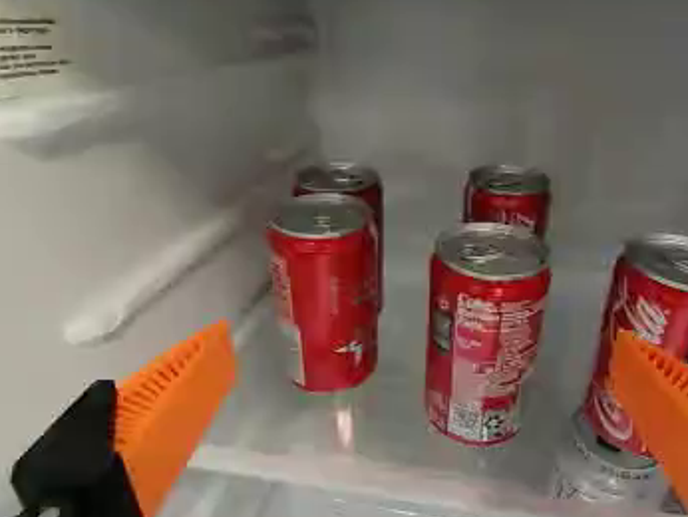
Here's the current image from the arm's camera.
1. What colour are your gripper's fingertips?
Bright orange.
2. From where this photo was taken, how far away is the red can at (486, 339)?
About 20.7 centimetres.
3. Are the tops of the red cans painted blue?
No, they're silver.
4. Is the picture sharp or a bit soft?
The picture is a bit soft, with the fine print on the cans hard to read.
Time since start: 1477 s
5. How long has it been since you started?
It has been 1477 seconds since the start.
